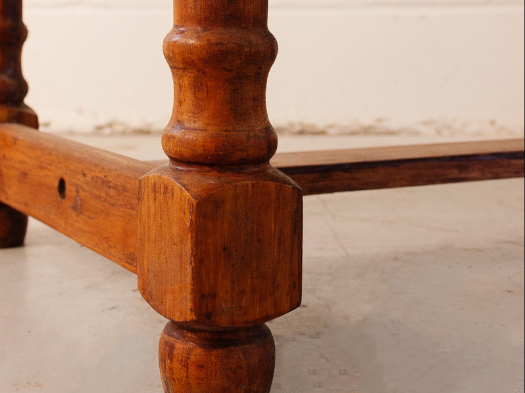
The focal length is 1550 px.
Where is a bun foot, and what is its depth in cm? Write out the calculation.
Location: (216, 369)
Edge pixels: (160, 365), (273, 370)
Size in pixels = sqrt((273 - 160)^2 + (370 - 365)^2) = 113 px
Real size ≈ 5.5 cm
Distance from the camera = focal length * real size / size in pixels = 1550 * 5.5 / 113 = 75.4 cm
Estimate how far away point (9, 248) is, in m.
1.11
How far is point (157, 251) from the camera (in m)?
0.77
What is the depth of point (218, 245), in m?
0.74
